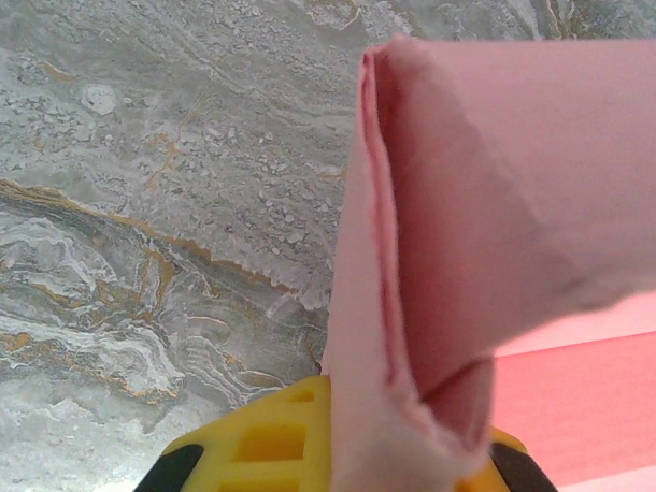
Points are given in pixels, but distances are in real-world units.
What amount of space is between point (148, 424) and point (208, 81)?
0.125m

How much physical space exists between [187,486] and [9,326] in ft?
0.389

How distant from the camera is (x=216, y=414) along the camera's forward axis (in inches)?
6.15

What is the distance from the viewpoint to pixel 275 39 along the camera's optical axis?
0.527 ft

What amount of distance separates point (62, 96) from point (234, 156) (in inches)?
2.31

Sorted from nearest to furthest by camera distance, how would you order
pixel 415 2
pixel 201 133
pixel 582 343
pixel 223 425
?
pixel 223 425
pixel 582 343
pixel 201 133
pixel 415 2

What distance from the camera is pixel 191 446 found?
0.208 feet

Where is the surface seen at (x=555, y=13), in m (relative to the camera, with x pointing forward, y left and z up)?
(0.199, -0.110, 0.113)

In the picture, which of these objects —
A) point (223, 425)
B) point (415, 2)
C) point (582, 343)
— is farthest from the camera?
point (415, 2)

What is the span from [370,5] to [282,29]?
1.56 inches

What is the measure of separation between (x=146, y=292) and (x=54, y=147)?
0.186ft

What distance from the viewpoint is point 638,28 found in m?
0.214

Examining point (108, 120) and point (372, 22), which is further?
point (372, 22)

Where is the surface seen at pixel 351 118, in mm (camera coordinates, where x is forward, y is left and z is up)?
(170, -9, 51)

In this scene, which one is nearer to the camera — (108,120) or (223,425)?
(223,425)

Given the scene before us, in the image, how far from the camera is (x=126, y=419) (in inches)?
5.80

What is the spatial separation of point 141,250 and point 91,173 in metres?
0.031

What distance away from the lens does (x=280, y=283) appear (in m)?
0.162

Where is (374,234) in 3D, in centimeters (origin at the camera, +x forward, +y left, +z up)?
(6.2, -0.7, 0.2)

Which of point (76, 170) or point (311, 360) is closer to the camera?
point (76, 170)

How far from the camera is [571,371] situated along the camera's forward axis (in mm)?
129

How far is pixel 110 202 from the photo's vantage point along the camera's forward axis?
145 millimetres

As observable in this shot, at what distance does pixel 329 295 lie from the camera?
16.7 centimetres
